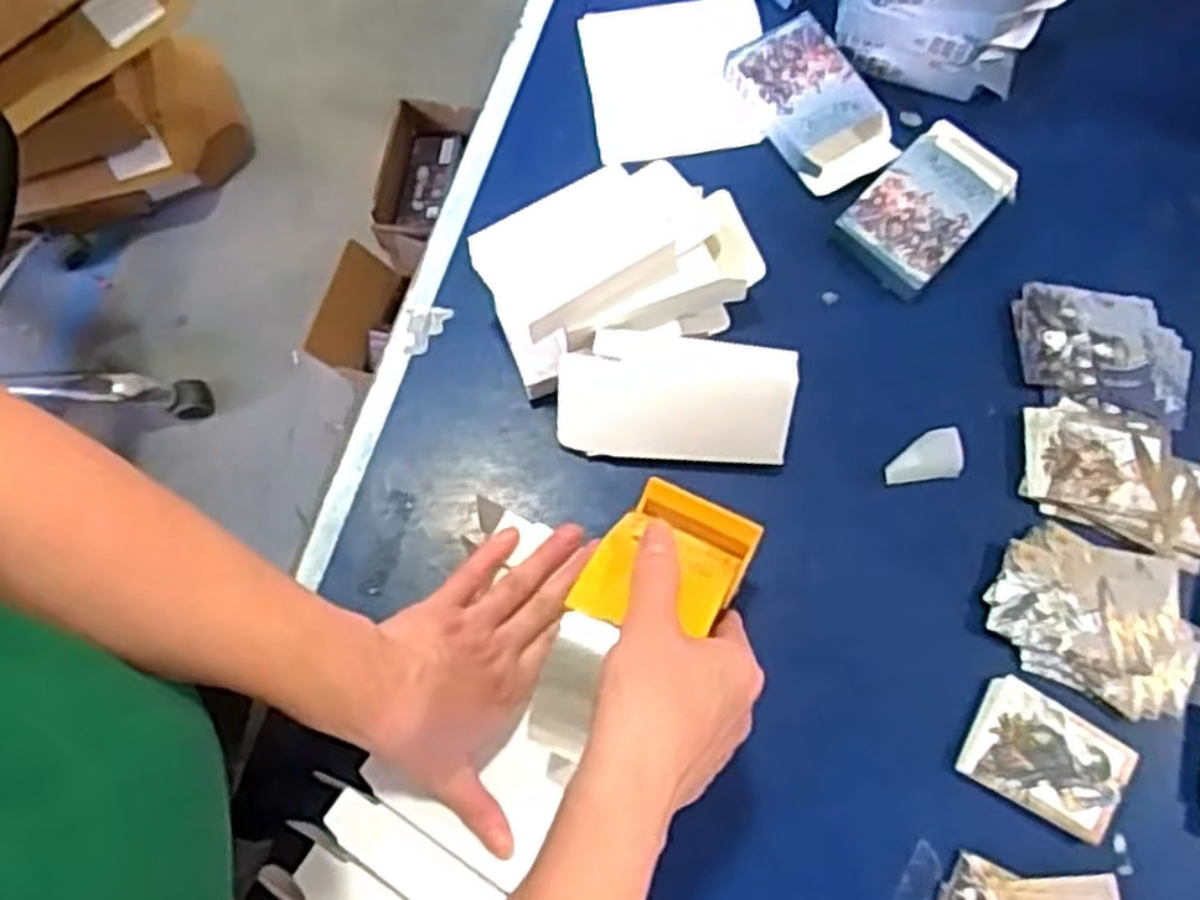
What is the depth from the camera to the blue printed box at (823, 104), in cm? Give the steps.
Edges: (759, 36), (866, 175)
Real size parallel to the image plane ~ 13.1 cm
Size in pixels = sqrt((866 - 759)**2 + (175 - 36)**2) = 175 px
Focal length ~ 990 px
Distance from the camera = focal length * real size / size in pixels = 990 * 13.1 / 175 = 74.1 cm
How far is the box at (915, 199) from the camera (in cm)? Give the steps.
Edges: (985, 147), (865, 266)
Real size parallel to the image plane ~ 12.3 cm
Size in pixels = sqrt((985 - 865)**2 + (266 - 147)**2) = 169 px
Distance from the camera = focal length * real size / size in pixels = 990 * 12.3 / 169 = 72.1 cm
